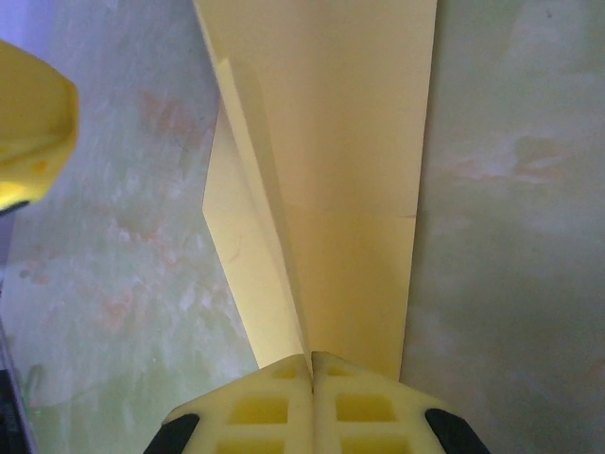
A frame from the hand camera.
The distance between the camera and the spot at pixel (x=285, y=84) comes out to thirteen centimetres.
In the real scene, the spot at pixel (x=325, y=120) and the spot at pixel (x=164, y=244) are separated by eleven centimetres, point to point.
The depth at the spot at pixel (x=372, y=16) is ten centimetres.
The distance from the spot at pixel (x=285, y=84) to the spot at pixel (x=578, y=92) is nine centimetres.
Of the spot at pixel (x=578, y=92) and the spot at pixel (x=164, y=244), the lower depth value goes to the spot at pixel (x=578, y=92).
